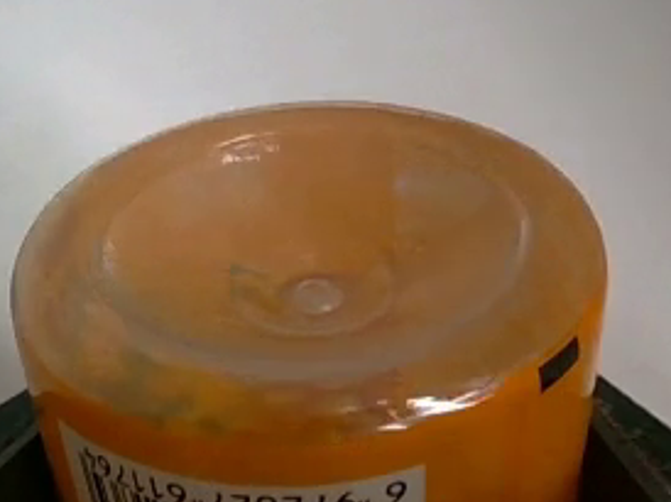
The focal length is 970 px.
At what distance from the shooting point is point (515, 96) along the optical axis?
0.366m

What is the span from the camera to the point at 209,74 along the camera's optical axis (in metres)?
0.317

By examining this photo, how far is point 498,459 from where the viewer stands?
0.090m

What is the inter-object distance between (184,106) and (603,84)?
6.80 inches

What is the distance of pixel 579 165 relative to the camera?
1.244 ft

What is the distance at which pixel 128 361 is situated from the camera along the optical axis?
0.091 metres

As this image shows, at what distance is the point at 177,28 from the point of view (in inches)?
12.26

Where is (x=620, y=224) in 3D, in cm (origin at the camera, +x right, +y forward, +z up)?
(11.7, 38.9, 1.1)

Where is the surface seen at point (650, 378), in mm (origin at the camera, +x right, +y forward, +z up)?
(132, 399, -54)

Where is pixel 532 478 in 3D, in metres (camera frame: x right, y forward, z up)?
(0.020, 0.095, -0.023)

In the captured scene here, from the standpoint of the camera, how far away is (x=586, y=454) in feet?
0.342

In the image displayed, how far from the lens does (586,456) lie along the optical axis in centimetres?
10.4

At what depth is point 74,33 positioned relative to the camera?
0.299 m
